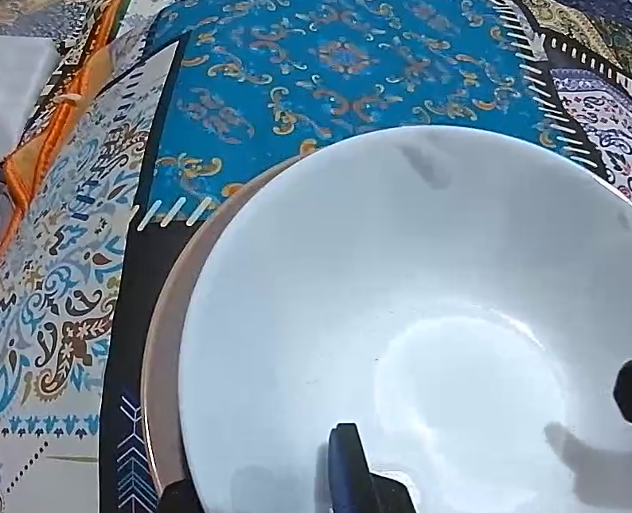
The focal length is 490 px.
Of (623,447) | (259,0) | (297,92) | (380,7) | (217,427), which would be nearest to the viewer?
(217,427)

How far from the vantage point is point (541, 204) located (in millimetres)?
138

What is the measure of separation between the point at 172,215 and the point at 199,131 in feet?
0.149

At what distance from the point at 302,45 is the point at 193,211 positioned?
13.2cm

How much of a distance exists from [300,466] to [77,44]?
47.2 centimetres

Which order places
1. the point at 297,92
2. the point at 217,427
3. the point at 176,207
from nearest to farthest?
the point at 217,427
the point at 176,207
the point at 297,92

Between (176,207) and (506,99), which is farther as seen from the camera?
(506,99)

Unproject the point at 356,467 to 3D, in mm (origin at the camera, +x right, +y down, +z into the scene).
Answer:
(9, 42, 92)

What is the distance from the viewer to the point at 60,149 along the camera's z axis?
269 millimetres

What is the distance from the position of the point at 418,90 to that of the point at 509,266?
14.3cm

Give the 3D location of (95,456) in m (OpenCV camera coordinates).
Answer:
(-0.070, 0.062, 0.134)

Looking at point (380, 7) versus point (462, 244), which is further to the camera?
point (380, 7)

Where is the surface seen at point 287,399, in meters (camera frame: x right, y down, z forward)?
(-0.007, 0.034, 0.114)

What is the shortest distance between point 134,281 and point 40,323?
4.6cm

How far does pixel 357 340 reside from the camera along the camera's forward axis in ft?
0.444

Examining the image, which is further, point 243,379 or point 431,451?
point 431,451

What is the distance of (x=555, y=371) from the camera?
0.139m

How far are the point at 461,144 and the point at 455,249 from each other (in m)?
0.032

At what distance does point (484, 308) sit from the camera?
147 mm

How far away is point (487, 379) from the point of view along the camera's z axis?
138 millimetres

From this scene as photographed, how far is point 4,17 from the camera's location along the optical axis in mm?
477

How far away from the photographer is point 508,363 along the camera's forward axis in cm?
14.0

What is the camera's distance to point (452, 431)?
130mm
